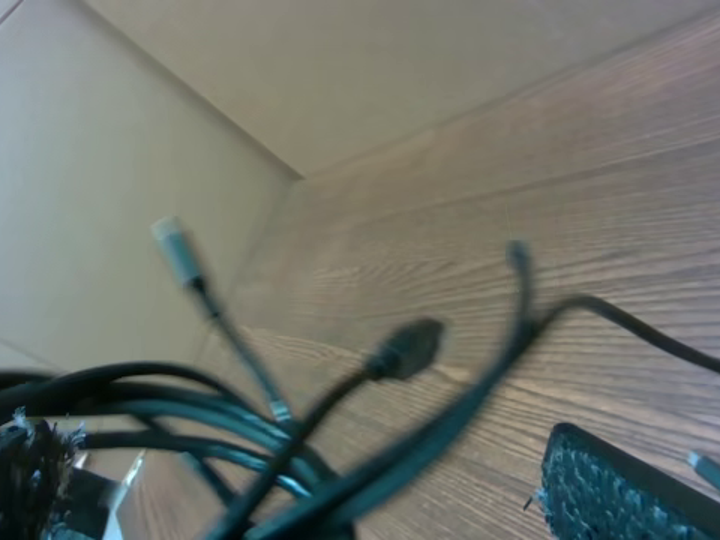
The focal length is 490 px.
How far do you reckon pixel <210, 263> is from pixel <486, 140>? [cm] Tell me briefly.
Roughly 66.2 cm in a straight line.
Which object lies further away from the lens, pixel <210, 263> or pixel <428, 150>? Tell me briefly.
Probably pixel <210, 263>.
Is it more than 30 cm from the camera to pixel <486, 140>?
yes
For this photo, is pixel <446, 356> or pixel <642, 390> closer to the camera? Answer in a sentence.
Pixel <642, 390> sits closer.
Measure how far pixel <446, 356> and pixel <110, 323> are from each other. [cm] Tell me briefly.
About 73.4 cm, straight-line.
